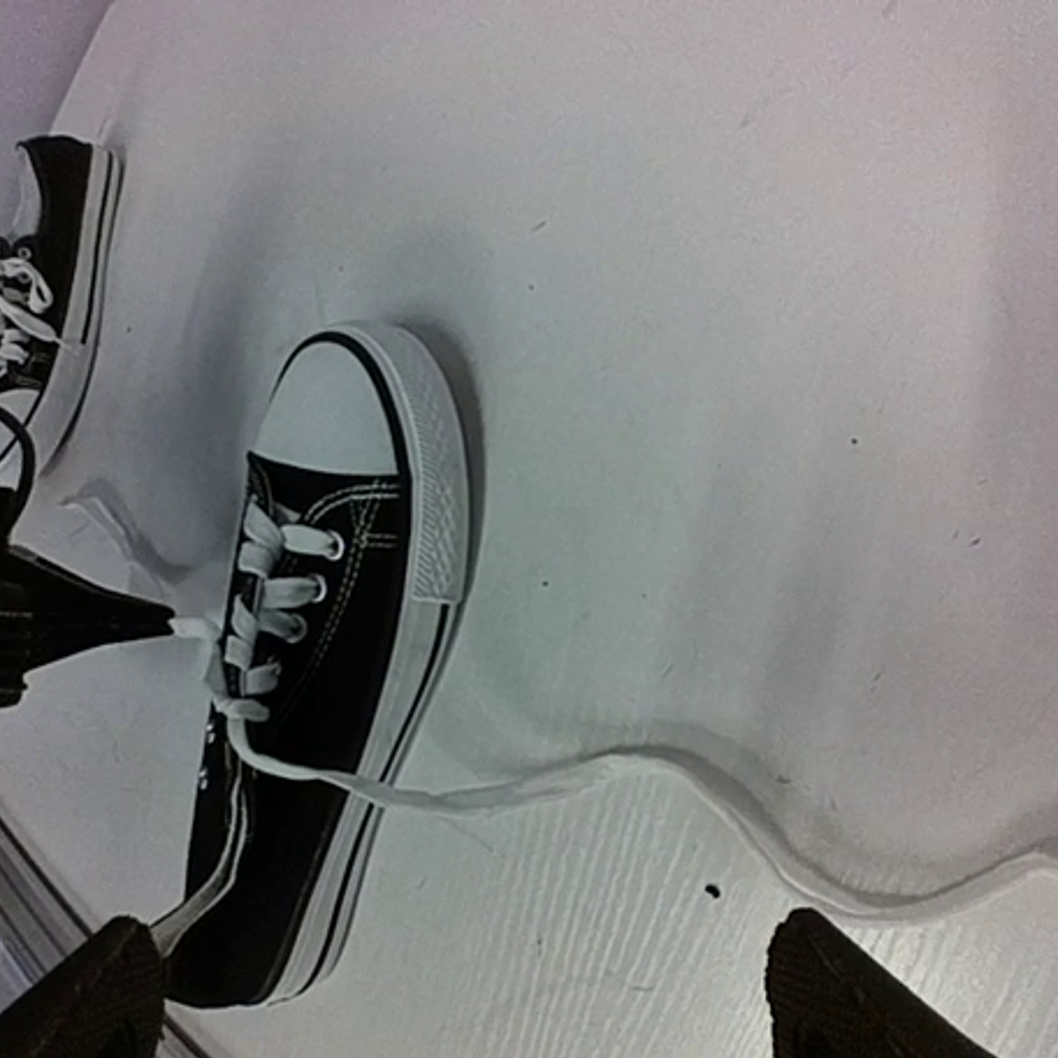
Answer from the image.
**Question:** Am I right that the shoe @ (351, 562) is wider than 27 millimeters? (yes/no)
**Answer:** yes

**Question:** Estimate the distance from the camera to the shoe @ (351, 562).
**Answer:** Close to 247 millimeters.

